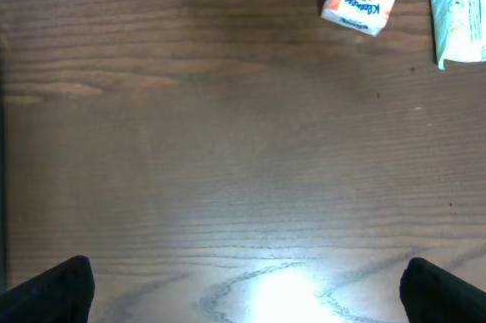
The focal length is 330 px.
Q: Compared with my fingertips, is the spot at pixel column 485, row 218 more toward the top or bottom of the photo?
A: top
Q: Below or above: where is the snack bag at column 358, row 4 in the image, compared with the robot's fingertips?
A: above
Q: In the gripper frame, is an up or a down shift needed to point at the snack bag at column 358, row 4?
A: up
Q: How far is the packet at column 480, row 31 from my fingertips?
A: approximately 30.1 cm
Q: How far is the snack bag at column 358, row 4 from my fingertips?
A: approximately 25.5 cm
